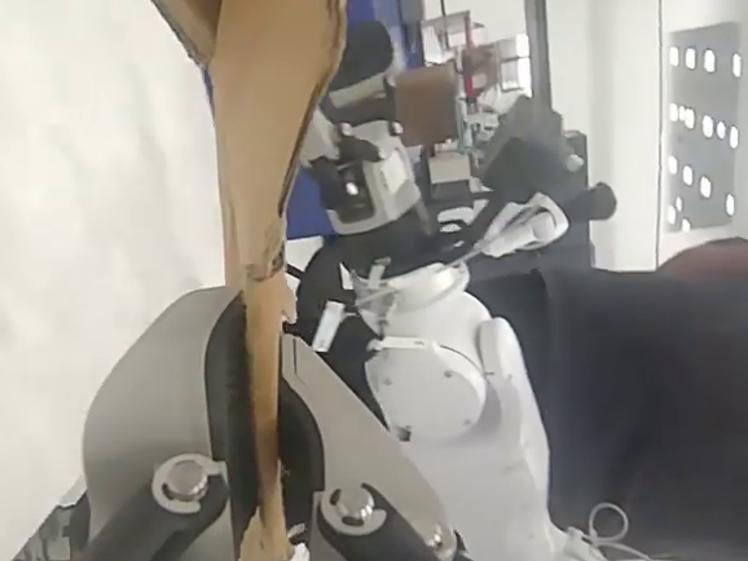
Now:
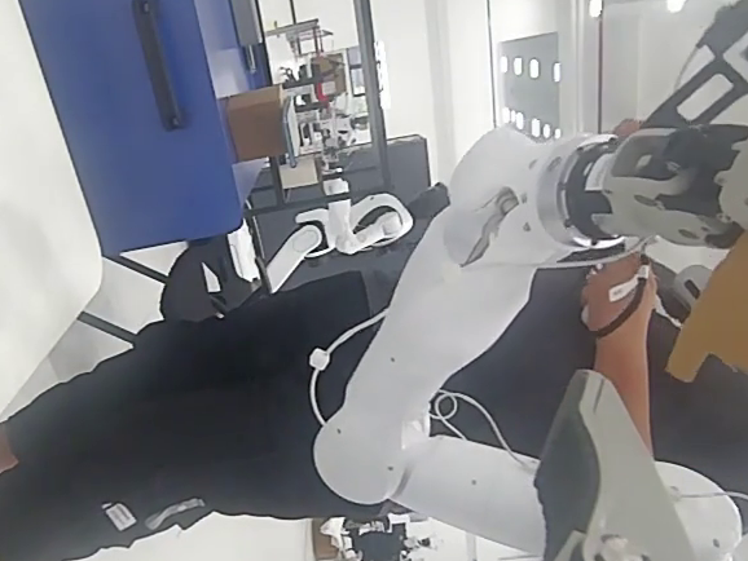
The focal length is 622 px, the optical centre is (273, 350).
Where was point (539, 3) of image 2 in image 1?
out of view
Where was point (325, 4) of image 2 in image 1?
out of view
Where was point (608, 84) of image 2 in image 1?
out of view
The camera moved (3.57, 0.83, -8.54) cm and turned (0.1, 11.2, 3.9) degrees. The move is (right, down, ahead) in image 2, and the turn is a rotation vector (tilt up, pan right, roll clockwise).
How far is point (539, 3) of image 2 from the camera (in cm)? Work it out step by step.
In image 1: out of view, so can't triangulate
Depth ≈ 670.6 cm
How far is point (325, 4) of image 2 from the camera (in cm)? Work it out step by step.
In image 1: out of view, so can't triangulate
Depth ≈ 572.8 cm
